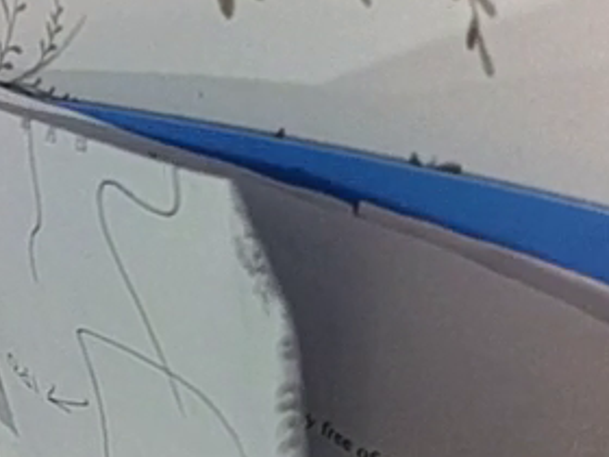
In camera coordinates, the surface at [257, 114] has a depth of 9.7 centimeters.
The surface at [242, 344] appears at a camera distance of 10.0 centimeters.
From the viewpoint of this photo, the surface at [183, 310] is 10.7 centimeters away.
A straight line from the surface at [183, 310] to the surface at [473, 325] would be 4.4 centimeters long.
